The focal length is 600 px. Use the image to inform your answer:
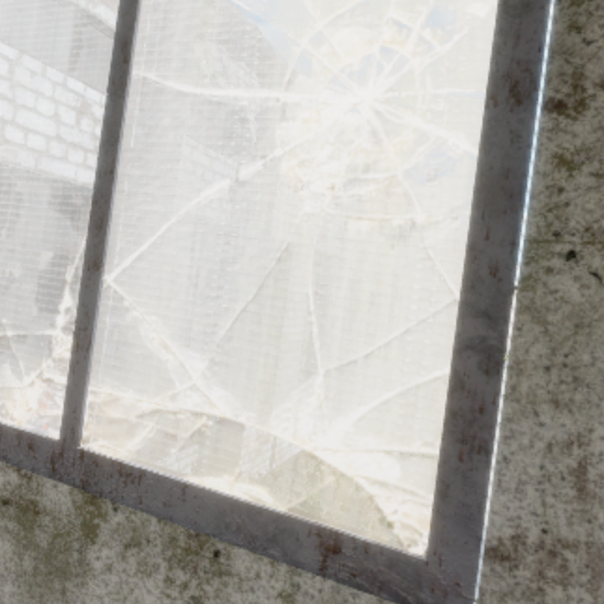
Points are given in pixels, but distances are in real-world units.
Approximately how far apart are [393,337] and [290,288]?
18.1 metres

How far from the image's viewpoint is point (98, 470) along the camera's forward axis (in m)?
1.18

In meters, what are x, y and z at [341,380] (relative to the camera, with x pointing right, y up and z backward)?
(1.25, -2.70, -21.74)

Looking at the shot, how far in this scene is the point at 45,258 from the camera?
32636 mm

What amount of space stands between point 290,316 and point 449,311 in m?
34.7

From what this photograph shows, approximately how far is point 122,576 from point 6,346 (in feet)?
88.9

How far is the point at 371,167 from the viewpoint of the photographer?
70.2 ft

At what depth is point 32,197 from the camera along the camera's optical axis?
3093cm

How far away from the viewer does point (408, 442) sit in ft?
82.4

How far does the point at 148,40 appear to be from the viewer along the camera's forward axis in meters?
9.73

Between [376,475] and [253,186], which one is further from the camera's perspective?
[376,475]

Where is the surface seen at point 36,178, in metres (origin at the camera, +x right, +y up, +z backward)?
(-3.80, 1.77, -8.03)

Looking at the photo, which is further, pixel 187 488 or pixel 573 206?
pixel 187 488

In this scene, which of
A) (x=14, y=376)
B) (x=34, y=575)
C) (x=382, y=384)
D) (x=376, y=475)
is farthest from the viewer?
(x=382, y=384)

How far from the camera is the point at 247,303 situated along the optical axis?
1255cm

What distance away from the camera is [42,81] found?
7.65 meters

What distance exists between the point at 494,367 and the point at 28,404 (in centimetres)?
1486

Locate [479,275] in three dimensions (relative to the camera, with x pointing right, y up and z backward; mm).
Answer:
(265, 44, -955)

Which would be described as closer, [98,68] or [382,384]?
[98,68]

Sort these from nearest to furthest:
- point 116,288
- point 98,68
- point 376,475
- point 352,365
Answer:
point 116,288, point 98,68, point 376,475, point 352,365

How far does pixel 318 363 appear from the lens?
22.6m

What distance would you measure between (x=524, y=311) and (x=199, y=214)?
11745 mm

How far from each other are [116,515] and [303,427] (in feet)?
67.3
